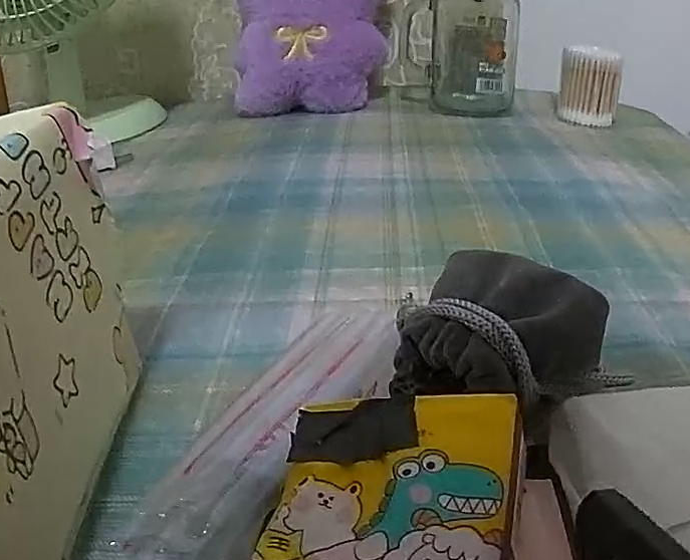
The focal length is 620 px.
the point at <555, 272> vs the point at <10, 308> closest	The point at <10, 308>.
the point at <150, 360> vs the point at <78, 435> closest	The point at <78, 435>.
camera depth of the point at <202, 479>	0.14 m.
